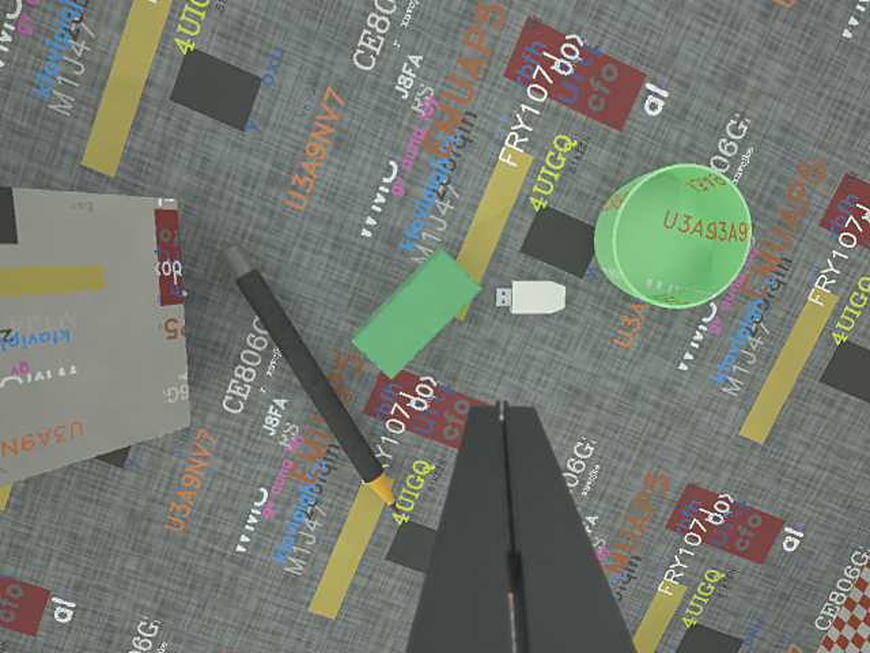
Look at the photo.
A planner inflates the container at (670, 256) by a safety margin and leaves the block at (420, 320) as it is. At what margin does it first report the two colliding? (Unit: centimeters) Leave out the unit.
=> 5.4
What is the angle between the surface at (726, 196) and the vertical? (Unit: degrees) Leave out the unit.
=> 3
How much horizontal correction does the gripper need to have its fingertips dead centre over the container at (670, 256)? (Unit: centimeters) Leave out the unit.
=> 9.9
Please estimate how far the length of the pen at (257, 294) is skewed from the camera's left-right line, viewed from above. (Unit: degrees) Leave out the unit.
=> 60
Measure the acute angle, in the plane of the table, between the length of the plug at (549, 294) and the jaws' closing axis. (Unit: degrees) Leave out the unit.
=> 0
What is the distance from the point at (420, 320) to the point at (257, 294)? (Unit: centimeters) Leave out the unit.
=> 7.0
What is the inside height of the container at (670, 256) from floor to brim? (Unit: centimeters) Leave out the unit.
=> 2.2
